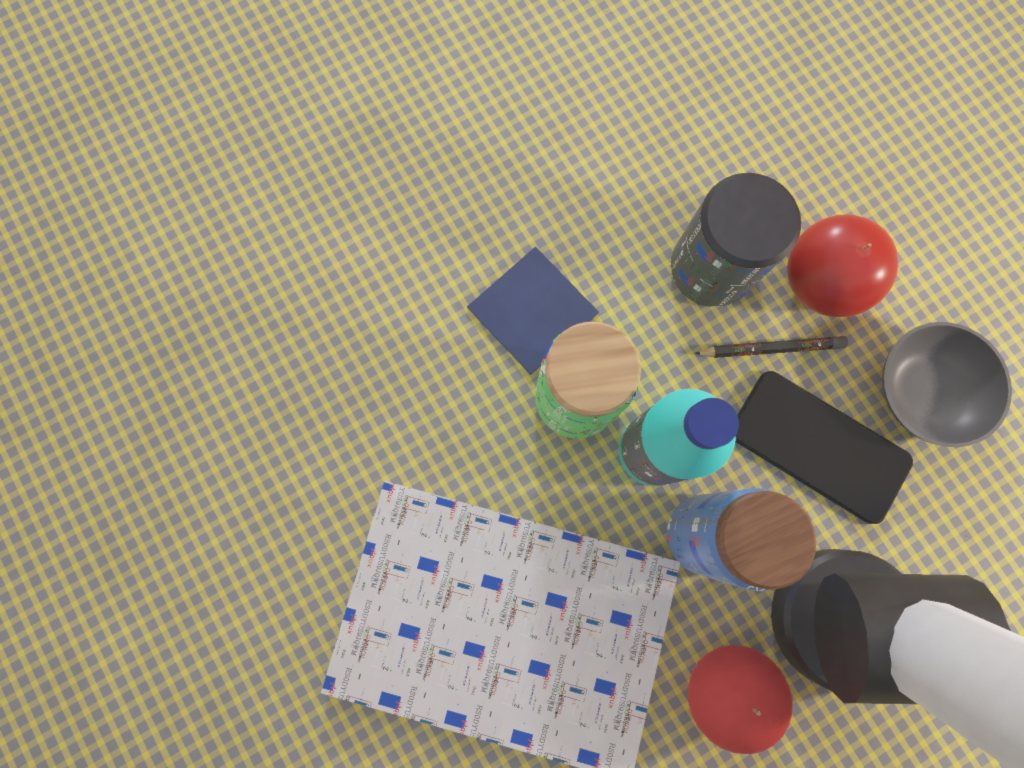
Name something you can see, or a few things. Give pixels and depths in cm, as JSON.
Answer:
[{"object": "bowl", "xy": [947, 384], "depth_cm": 62.7}, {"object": "jar", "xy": [743, 538], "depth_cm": 45.9}]

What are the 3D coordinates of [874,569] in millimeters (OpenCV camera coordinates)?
(278, 142, 570)

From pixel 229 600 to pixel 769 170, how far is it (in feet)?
1.935

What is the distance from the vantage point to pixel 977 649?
0.389 meters

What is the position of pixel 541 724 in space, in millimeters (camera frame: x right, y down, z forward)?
(23, 260, 566)

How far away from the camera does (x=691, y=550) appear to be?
527 millimetres

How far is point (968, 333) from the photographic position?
60.9 centimetres

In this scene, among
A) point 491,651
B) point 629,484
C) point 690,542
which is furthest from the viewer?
point 629,484

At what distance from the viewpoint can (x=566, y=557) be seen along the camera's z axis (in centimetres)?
58.8

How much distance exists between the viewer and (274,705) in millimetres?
582

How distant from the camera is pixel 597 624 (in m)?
0.579

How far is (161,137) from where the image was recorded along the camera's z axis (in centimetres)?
66.8

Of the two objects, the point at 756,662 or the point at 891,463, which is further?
the point at 891,463

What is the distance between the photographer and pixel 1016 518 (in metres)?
0.612

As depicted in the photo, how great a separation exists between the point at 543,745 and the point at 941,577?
30.8cm

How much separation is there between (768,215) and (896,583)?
0.266 metres

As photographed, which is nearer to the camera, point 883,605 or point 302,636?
point 883,605

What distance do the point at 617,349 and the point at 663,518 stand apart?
18.0cm
